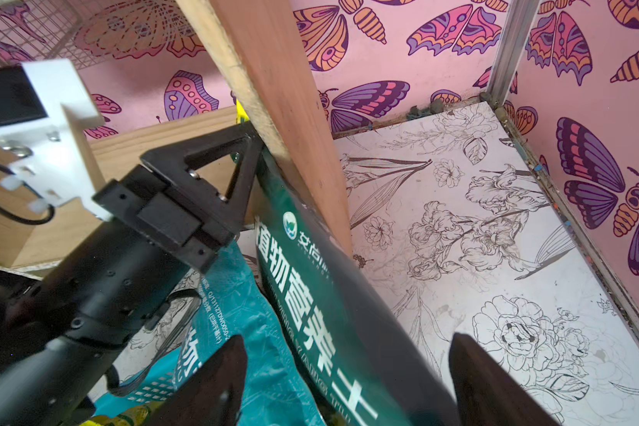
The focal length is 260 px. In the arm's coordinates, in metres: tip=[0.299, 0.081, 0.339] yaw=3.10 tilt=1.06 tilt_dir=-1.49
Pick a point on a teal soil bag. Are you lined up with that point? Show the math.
Teal soil bag: pixel (277, 406)
Spot straight below the gripper: (398, 377)
Gap right in the image ≈ -0.072 m
Gap up in the image ≈ -0.022 m
Image right, in the arm's axes = (cos(yaw), sin(yaw)) = (cos(3.10), sin(3.10)) = (-0.999, 0.042)
Image up, in the arm's axes = (-sin(yaw), cos(yaw)) = (-0.042, -0.999)
Move = gap right * image right + gap up * image up = -0.072 * (-0.999, 0.042) + (-0.022) * (-0.042, -0.999) = (0.073, 0.019) m
Goal = tip + move = (0.299, 0.081) + (0.073, 0.019) = (0.372, 0.100) m
Distance to move = sqrt(0.073^2 + 0.019^2) = 0.075 m
Lined up (within 0.02 m)? 0.075 >= 0.02, so no
